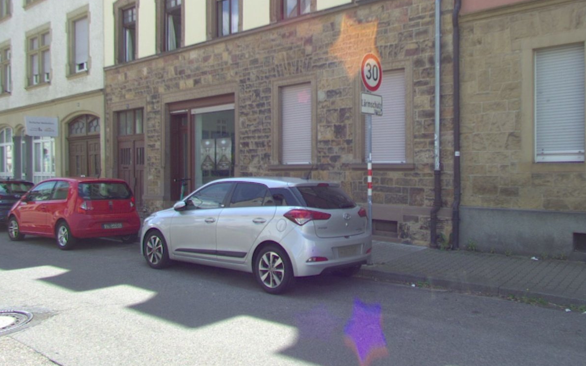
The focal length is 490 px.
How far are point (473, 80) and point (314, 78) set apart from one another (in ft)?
11.7

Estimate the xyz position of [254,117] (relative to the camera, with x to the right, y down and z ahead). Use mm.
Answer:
(-949, -1566, 11938)

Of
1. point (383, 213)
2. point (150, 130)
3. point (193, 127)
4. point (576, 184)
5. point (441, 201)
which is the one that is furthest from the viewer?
point (150, 130)

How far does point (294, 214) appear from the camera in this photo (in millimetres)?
6056

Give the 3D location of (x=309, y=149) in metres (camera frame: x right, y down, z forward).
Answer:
(0.38, -0.73, 11.01)

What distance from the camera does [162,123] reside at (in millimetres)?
14361

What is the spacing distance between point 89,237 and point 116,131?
7.12 metres

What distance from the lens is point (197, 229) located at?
7.15 meters

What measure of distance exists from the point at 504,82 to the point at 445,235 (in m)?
2.77

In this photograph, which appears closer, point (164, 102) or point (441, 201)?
point (441, 201)

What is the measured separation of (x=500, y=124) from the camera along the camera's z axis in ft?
26.8

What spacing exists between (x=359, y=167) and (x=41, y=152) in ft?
51.4

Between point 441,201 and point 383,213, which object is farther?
point 383,213

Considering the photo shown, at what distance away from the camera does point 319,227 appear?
604 centimetres

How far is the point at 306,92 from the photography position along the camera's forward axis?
11022mm

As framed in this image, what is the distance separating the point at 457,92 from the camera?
8466 millimetres

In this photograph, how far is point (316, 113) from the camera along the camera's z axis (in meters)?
10.7

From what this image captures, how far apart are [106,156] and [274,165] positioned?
7.56 meters

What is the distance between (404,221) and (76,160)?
13.7 m

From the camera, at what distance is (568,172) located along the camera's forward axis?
755 centimetres

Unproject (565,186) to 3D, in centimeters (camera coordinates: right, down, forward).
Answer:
(429, 5, 760)

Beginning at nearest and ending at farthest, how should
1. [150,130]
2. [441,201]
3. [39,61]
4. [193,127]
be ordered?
[441,201] → [193,127] → [150,130] → [39,61]

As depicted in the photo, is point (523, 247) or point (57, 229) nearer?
point (523, 247)
